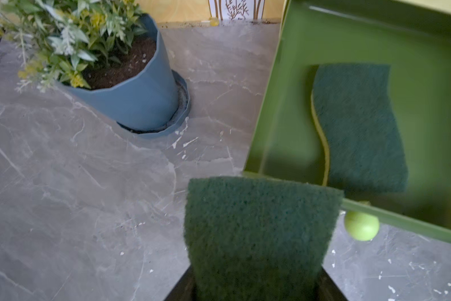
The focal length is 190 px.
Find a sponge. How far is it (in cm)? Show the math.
Location: (352, 113)
Endpoints: (347, 63), (367, 191)
Apparent span = √((367 - 347)² + (191 - 63)²) = 130 px
Physical span ≈ 11.0 cm
Distance = focal length × physical span / apparent span = 190 × 11.0 / 130 = 16.1 cm
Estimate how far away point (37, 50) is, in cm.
18.7
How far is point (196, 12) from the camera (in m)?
0.43
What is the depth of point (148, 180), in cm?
31.1
